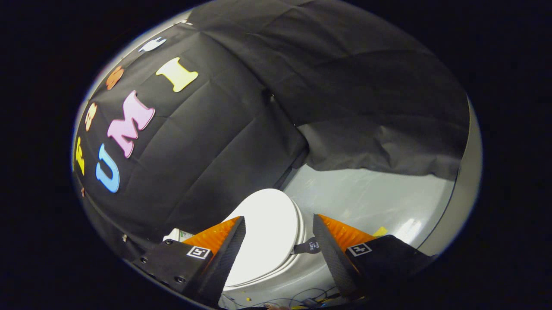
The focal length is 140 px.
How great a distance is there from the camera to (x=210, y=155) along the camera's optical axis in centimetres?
64.6

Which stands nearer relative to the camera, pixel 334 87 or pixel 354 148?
pixel 334 87

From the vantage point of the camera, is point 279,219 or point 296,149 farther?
point 296,149

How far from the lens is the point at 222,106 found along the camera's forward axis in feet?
2.050

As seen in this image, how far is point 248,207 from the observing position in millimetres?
458

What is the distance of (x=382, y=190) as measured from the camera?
49.6 centimetres

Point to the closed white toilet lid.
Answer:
(265, 232)

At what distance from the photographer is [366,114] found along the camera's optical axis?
0.500 meters

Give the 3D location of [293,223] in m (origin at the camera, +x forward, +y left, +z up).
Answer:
(0.303, -0.032, -0.169)

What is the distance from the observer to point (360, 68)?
1.085ft

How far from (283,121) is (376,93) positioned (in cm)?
56.7

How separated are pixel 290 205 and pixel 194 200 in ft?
1.950

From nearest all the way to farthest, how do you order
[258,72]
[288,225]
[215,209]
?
[288,225]
[258,72]
[215,209]

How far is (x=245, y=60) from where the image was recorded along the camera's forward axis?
571mm

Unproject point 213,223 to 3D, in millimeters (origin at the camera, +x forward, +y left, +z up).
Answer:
(731, 412, -447)

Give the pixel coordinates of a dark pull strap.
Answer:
(307,247)

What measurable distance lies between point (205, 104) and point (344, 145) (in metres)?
0.786

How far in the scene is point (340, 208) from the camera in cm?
59.4

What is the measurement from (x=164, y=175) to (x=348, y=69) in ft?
3.249
